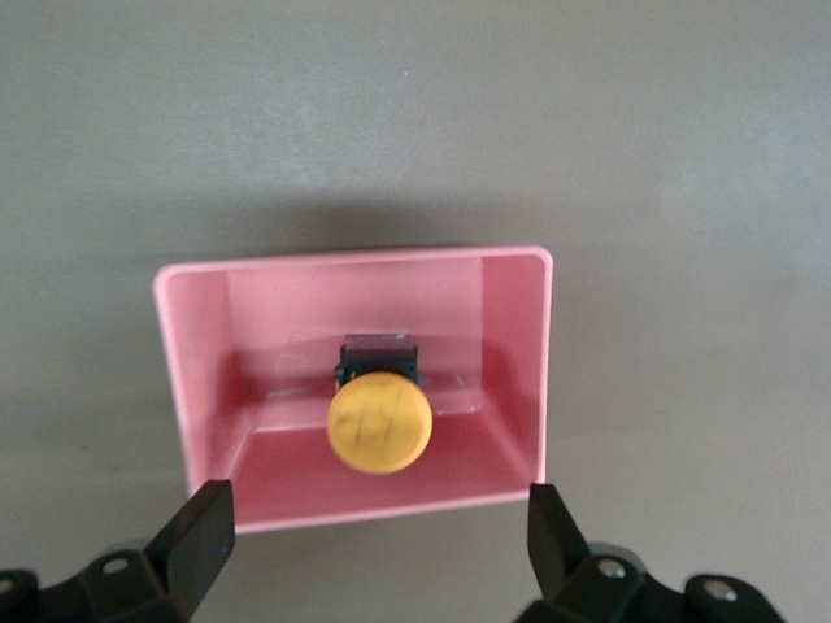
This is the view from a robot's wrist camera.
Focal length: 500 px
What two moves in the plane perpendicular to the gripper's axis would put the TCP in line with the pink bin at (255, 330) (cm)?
Left: 7.0 cm, then up: 4.1 cm.
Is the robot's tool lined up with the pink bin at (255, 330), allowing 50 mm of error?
No.
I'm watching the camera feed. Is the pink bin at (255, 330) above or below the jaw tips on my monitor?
Above.
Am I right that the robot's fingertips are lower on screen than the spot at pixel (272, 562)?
No.
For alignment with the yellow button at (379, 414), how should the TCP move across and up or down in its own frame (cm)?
Left: 0.3 cm, then up: 2.0 cm.
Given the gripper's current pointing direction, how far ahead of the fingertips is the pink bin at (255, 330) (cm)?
9.2 cm.
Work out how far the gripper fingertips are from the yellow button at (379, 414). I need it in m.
0.031 m.
